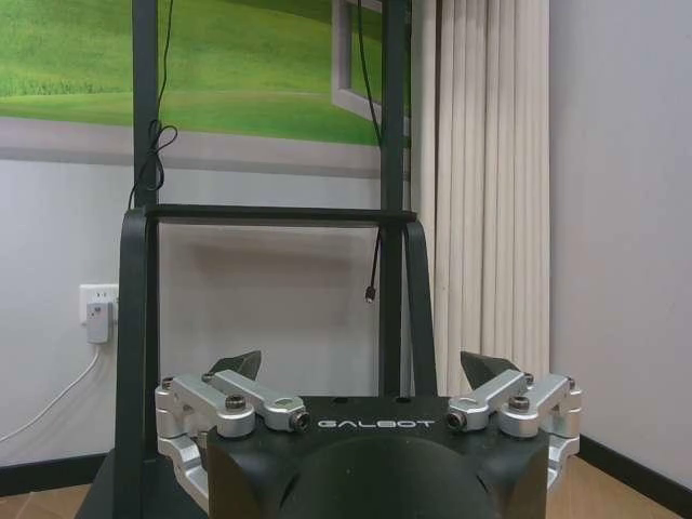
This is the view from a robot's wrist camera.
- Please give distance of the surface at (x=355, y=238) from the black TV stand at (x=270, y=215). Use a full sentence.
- The black TV stand at (x=270, y=215) lies at a distance from the surface at (x=355, y=238) of about 39.8 centimeters.
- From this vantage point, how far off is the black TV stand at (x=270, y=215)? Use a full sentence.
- The camera is separated from the black TV stand at (x=270, y=215) by 71.6 centimeters.
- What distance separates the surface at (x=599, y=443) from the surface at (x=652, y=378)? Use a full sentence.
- The surface at (x=599, y=443) and the surface at (x=652, y=378) are 22.2 centimeters apart.
